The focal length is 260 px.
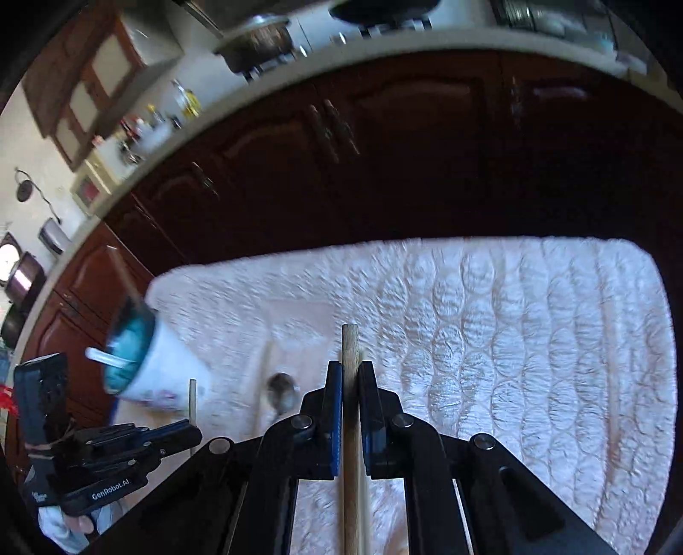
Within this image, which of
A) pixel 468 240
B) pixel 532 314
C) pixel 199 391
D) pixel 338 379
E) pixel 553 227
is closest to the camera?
pixel 338 379

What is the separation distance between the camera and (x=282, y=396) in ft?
0.808

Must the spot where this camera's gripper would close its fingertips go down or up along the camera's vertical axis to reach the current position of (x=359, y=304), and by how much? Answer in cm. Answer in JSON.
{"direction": "up", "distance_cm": 3.6}

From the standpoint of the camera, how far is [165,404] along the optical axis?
0.693 feet

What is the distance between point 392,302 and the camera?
23.8cm

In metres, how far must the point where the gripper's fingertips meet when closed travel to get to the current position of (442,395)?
0.116

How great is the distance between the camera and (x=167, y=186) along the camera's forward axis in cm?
65.6

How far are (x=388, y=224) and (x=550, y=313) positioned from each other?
1.852 feet

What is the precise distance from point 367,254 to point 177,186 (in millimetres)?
758

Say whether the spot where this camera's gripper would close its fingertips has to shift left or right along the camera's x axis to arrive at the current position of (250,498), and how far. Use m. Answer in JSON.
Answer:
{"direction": "left", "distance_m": 0.024}

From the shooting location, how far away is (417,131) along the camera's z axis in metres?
0.463

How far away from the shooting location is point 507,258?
199mm

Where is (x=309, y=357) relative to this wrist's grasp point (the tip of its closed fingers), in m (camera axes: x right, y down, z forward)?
(-0.037, 0.019, 0.135)

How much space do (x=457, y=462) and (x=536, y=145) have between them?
2.165ft

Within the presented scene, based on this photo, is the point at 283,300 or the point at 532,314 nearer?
the point at 532,314

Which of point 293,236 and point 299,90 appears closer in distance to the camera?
point 299,90

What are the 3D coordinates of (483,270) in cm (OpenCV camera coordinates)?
(12.1, -2.9, 20.6)

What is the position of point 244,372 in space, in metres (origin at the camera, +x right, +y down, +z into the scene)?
(-0.115, 0.080, 0.283)

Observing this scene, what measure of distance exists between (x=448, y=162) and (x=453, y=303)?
1.502ft

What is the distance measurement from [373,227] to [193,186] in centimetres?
57.0

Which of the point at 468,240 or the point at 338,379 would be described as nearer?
the point at 338,379

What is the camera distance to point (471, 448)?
66mm

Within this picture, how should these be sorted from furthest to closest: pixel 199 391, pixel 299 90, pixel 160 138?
pixel 160 138 > pixel 299 90 > pixel 199 391

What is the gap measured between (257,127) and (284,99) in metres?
0.103

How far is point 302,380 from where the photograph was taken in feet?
0.829

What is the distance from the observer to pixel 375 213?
0.668 m

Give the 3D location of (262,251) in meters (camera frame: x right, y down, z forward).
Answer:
(-0.280, -0.180, 0.861)
